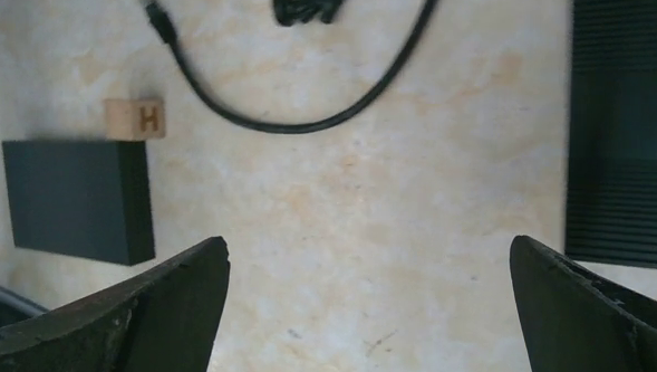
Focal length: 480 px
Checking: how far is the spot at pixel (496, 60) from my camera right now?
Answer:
approx. 25 centimetres
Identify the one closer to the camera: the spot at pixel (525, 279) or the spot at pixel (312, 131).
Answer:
the spot at pixel (525, 279)
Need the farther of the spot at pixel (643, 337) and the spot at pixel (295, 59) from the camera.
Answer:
the spot at pixel (295, 59)
